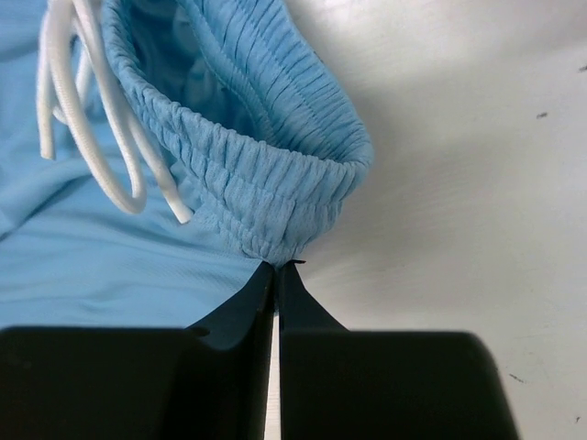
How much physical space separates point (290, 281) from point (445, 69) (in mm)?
120

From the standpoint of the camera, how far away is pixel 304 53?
0.474 ft

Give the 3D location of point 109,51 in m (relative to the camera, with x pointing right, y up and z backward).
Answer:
(-0.074, 0.070, -0.143)

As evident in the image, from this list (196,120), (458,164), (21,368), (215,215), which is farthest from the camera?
(458,164)

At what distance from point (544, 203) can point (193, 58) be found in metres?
0.187

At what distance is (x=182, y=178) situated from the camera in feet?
0.585

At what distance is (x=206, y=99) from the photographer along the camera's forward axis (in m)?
0.173

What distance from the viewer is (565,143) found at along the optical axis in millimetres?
164

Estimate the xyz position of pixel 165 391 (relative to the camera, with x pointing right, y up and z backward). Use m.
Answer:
(-0.011, -0.014, -0.031)

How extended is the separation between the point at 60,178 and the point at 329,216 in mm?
166

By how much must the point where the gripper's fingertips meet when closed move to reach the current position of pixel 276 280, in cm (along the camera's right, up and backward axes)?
(0.0, -0.2, 2.8)

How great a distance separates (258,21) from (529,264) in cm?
18.5

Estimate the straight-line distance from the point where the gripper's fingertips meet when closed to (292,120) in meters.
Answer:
0.063

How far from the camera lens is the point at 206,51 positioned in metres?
0.162

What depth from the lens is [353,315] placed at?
0.235 meters

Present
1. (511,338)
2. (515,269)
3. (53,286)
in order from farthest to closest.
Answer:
(53,286)
(511,338)
(515,269)

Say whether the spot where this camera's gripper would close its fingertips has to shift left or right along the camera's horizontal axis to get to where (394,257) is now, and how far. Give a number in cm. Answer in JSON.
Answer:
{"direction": "right", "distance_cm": 6.5}

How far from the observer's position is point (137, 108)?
14.6cm

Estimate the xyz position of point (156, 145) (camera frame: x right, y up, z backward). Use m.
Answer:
(-0.065, 0.038, -0.169)

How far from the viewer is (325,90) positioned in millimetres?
148

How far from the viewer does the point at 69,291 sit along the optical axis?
25.8 centimetres

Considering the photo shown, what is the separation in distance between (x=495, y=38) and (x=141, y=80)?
0.148 metres

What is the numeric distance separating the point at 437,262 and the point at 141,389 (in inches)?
7.85

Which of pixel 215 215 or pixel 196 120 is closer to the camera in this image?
pixel 196 120

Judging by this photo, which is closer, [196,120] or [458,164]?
[196,120]

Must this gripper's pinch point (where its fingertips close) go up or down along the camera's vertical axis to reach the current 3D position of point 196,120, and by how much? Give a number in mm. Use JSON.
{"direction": "up", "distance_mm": 55}

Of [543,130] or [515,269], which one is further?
[515,269]
